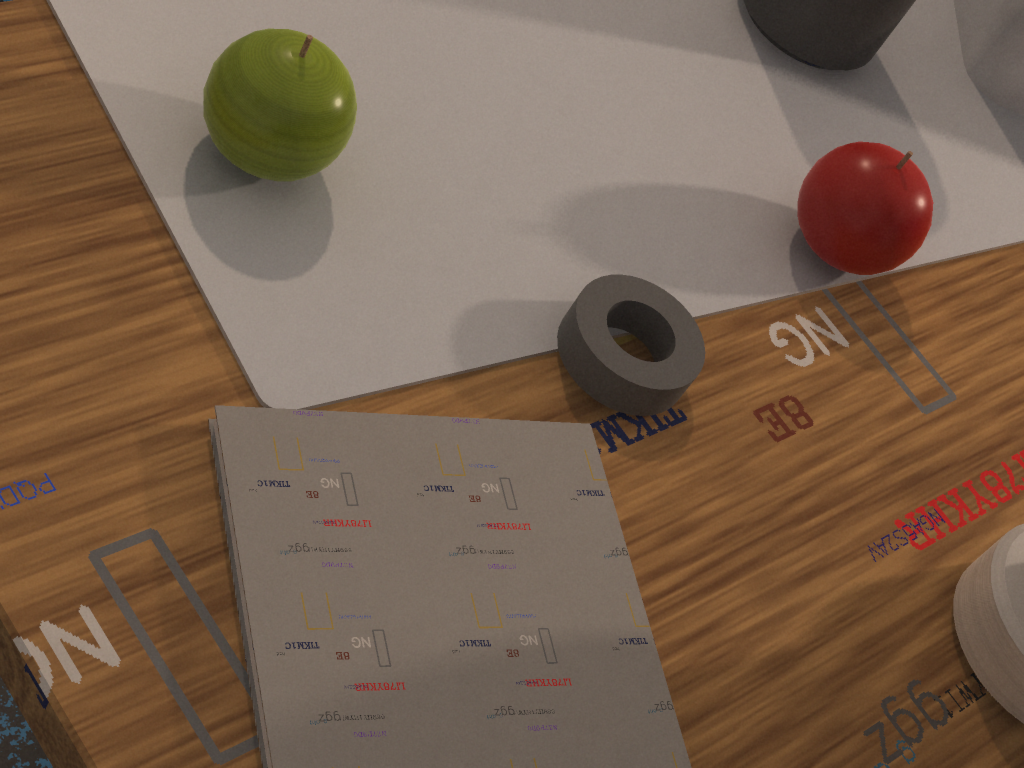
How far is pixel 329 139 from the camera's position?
28.13 inches

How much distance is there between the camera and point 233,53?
2.329ft

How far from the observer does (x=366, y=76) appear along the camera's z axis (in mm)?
805

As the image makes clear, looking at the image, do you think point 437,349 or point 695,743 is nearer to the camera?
point 695,743

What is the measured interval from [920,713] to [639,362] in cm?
18.0

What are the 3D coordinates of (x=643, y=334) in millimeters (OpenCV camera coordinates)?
(56, -21, 773)

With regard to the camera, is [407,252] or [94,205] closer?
[94,205]

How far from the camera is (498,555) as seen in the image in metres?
0.67

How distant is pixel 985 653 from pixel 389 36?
0.38 meters

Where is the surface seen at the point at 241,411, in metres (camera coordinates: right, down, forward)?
(-0.099, 0.010, 0.658)

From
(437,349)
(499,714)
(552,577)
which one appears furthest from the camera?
(437,349)

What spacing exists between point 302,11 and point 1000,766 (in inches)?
17.42

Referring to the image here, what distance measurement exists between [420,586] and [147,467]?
0.347 feet

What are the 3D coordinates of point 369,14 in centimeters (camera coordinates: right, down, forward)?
(-6.6, -17.1, 83.1)

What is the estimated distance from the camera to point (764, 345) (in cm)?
80.9

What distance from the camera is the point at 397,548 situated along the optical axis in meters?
0.65

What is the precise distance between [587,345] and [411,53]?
182 millimetres

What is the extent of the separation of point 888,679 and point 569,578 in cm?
14.5

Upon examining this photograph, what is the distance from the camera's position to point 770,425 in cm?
78.0

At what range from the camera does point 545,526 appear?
2.242ft

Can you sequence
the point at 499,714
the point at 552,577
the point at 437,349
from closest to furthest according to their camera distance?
the point at 499,714, the point at 552,577, the point at 437,349

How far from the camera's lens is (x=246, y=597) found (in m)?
0.61
